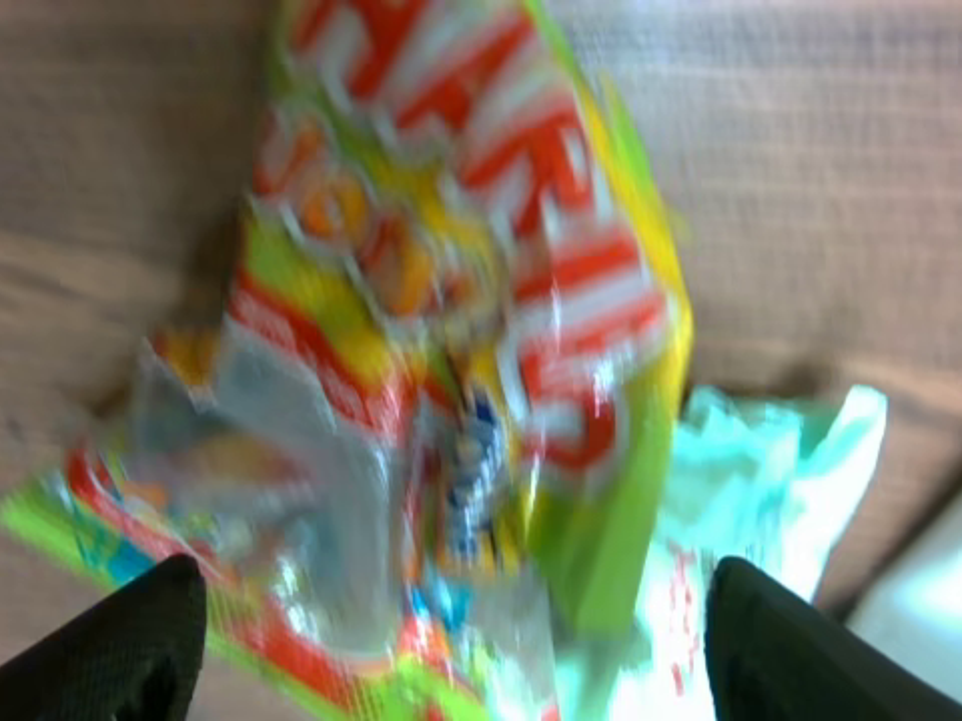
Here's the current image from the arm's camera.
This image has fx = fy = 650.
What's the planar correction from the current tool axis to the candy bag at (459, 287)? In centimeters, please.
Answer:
Right: 0.3 cm, up: 4.1 cm.
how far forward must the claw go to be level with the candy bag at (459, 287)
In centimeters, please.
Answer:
1.7 cm.
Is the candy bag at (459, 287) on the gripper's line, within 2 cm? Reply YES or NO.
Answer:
NO.
